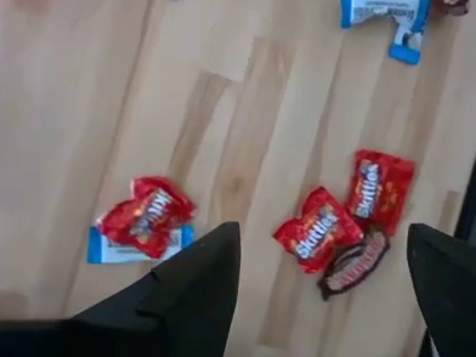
Side of the brown bar seen at (x=355, y=267) with respect to the end effector: left or right?
=> right
What's the remaining forward stroke to the brown bar seen at (x=355, y=267)? Answer in cm.
=> 24.0
